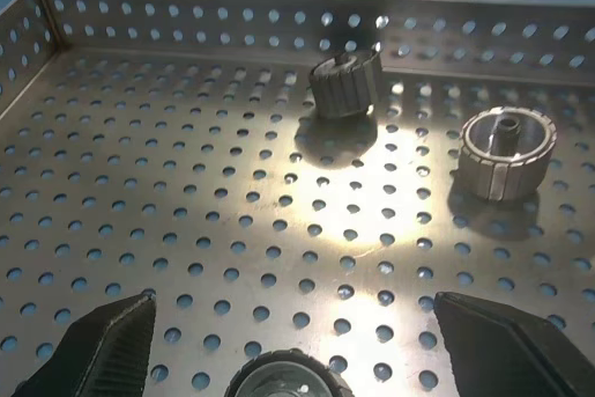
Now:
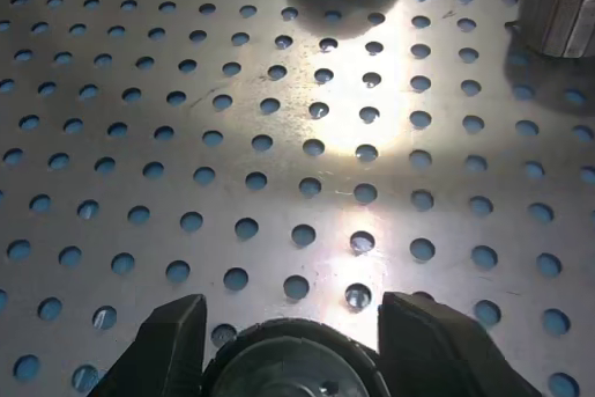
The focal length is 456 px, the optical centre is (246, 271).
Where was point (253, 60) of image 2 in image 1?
[268, 191]
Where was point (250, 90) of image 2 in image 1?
[266, 213]
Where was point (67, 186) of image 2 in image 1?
[133, 278]
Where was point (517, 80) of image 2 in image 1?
[456, 213]
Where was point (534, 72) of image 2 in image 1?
[469, 207]
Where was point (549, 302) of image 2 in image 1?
hidden
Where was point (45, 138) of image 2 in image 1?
[117, 242]
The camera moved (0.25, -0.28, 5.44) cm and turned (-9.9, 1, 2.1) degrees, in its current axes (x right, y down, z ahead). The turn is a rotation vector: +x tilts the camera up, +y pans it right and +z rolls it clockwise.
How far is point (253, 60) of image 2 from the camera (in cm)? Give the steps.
In image 1: (268, 191)
Lens distortion: small
Corrected for the turn = (268, 191) rotated by (9.9, -1, -2.1) degrees = (256, 106)
Shift in y = 106 − 60 = 46 px
Pixels from centre = 106 − 271 = -165 px
Depth = (focal length × move down − pixels from centre × move ahead) ÷ shift = (456 × (-0.28) − (-165) × 5.44) ÷ 46 = (-127.68 − (-897.6)) ÷ 46 = 769.92 ÷ 46 = 16.7 cm
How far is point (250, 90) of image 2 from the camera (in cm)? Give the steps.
In image 1: (266, 213)
Lens distortion: small
Corrected for the turn = (266, 213) rotated by (9.9, -1, -2.1) degrees = (255, 130)
Shift in y = 130 − 90 = 40 px
Pixels from centre = 130 − 271 = -141 px
Depth = (focal length × move down − pixels from centre × move ahead) ÷ shift = (456 × (-0.28) − (-141) × 5.44) ÷ 40 = (-127.68 − (-767.04)) ÷ 40 = 639.36 ÷ 40 = 16.0 cm
